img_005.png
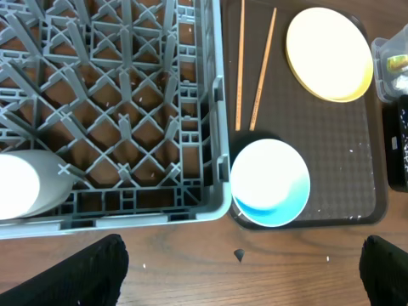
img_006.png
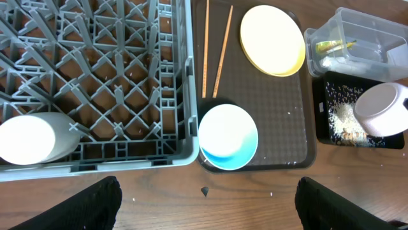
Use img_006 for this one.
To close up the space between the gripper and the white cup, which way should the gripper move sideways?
Left.
